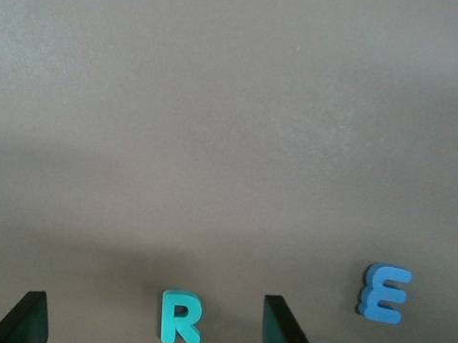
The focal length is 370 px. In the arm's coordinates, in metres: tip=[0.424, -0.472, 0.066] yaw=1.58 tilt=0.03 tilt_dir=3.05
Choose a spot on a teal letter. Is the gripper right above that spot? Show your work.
Teal letter: at (179, 321)
Going straight down, the gripper lands at: (163, 264)
Offset right in the picture ≈ 0.010 m
Offset up in the picture ≈ -0.034 m
Picture right, in the arm's axes = (cos(yaw), sin(yaw)) = (cos(1.58), sin(1.58)) = (-0.009, 1.000)
Picture up, in the arm's axes = (-sin(yaw), cos(yaw)) = (-1.000, -0.009)
Move = offset right * picture right + offset up * picture up = 0.010 * (-0.009, 1.000) + (-0.034) * (-1.000, -0.009) = (0.034, 0.010) m
Goal = tip + move = (0.424, -0.472) + (0.034, 0.010) = (0.458, -0.462) m
Length of the move = sqrt(0.034^2 + 0.010^2) = 0.035 m
Lined up (within 0.02 m)? 0.035 >= 0.02, so no
